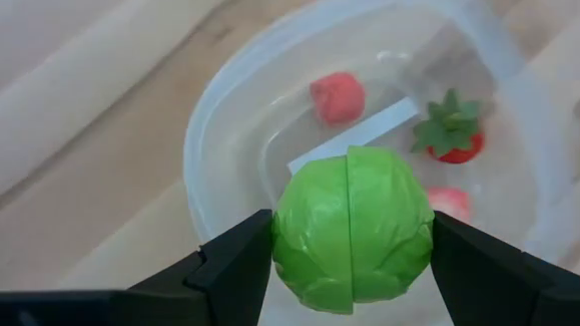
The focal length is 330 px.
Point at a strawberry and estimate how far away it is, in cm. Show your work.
Location: (449, 133)
Edges: (440, 159), (460, 102)
Apparent size = sqrt((460 - 440)^2 + (159 - 102)^2) = 60 px
Physical size: about 3.2 cm
Distance from the camera = focal length * physical size / apparent size = 330 * 3.2 / 60 = 17.6 cm
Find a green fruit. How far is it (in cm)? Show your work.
Location: (355, 215)
Edges: (274, 258), (427, 202)
Apparent size = sqrt((427 - 274)^2 + (258 - 202)^2) = 163 px
Physical size: about 4.8 cm
Distance from the camera = focal length * physical size / apparent size = 330 * 4.8 / 163 = 9.7 cm
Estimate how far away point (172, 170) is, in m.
0.17
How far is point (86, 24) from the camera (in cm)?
16.4
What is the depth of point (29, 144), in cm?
16.1
